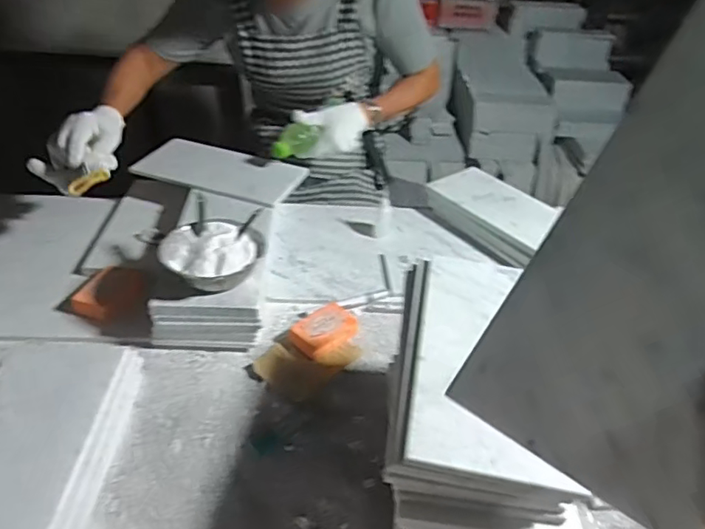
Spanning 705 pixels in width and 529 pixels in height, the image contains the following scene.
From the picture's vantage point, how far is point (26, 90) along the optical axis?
1921 mm

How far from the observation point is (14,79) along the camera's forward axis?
1.897 meters

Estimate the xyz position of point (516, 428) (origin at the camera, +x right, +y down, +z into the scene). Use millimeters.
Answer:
(92, 93, 321)

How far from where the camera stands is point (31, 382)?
2.338ft

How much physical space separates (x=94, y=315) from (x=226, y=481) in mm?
358

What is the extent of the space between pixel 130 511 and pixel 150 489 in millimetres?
32

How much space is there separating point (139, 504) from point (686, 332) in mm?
588

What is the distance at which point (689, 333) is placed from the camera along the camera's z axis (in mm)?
306

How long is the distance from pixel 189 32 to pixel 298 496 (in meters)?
0.961

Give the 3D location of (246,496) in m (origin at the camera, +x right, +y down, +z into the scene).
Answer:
(-0.126, 0.276, 0.679)

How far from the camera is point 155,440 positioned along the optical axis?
71.1 centimetres

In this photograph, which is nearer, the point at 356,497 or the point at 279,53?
the point at 356,497

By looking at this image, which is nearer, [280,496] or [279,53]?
[280,496]

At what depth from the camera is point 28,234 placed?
41.26 inches

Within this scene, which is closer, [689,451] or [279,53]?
[689,451]

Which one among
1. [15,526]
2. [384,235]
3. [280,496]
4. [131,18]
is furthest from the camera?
[131,18]

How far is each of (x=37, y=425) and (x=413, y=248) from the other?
671 millimetres

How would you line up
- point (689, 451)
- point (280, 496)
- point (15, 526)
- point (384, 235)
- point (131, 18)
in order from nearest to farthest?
point (689, 451) → point (15, 526) → point (280, 496) → point (384, 235) → point (131, 18)

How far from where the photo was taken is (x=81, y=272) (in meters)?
0.954

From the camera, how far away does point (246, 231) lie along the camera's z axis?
0.887 metres

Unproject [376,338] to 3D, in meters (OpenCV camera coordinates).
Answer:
(0.037, 0.115, 0.891)

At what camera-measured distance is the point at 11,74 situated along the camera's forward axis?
188.9cm

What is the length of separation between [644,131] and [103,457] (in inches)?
25.28
